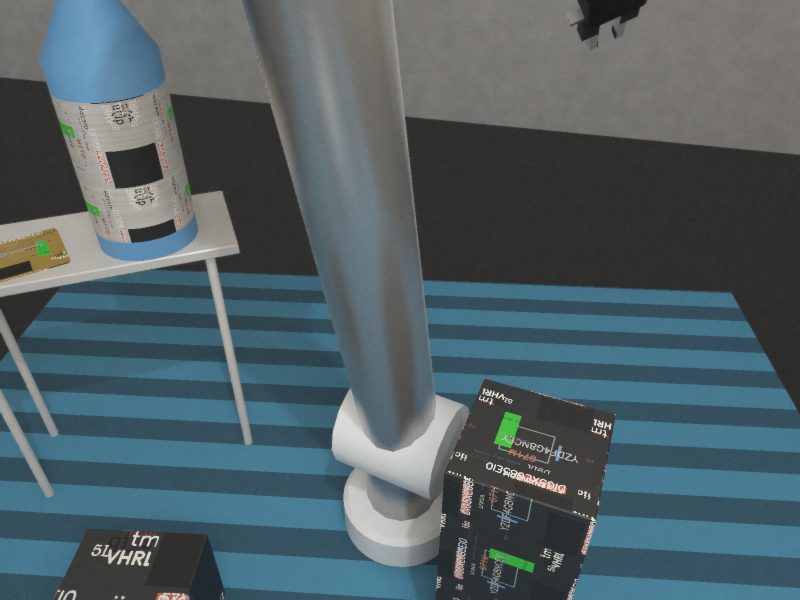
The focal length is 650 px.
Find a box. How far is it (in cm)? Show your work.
Location: (521, 496)
Edges: (443, 486), (596, 514)
Span in the image = sqrt((596 - 443)^2 + (514 - 486)^2) = 156 px
True span ≈ 7.6 cm
Depth = focal length * true span / span in the image = 650 * 7.6 / 156 = 31.7 cm
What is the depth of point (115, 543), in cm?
43.2
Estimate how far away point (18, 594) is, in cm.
48.4
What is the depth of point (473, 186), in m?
2.89
